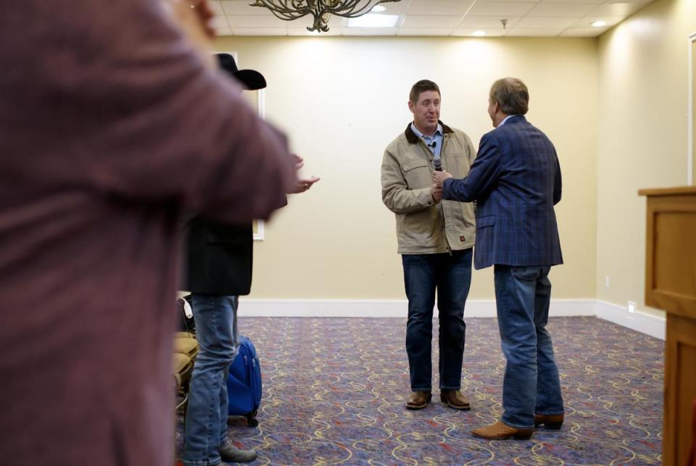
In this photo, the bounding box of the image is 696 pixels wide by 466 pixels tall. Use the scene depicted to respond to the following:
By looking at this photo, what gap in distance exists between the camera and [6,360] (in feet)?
2.10

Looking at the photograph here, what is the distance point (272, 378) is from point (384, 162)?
65.4 inches

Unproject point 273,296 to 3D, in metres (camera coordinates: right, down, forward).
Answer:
(-0.84, 0.72, 7.71)

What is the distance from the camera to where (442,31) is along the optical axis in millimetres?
7543

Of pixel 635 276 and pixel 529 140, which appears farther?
pixel 635 276

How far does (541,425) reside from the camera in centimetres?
347

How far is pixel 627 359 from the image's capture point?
207 inches

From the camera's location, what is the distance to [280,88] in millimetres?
7699

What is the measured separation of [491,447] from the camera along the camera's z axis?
10.3 ft

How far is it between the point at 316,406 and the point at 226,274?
1629mm

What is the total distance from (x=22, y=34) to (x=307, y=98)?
7226 mm

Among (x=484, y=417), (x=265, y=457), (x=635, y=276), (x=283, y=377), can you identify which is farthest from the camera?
(x=635, y=276)

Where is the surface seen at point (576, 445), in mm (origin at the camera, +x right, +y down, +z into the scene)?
(1064, 988, 3166)

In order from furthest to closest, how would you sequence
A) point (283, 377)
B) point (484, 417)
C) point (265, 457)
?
point (283, 377)
point (484, 417)
point (265, 457)

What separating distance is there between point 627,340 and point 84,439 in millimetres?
6151

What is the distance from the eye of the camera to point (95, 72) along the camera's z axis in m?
0.62

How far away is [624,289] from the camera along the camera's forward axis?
7035mm

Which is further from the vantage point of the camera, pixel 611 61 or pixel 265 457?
pixel 611 61

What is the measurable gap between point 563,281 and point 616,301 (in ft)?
2.32

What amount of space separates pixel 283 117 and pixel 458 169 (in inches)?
165

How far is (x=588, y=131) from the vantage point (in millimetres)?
7773

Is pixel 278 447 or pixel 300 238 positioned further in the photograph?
pixel 300 238

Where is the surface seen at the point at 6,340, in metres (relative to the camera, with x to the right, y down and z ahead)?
(-0.32, 0.10, 0.64)
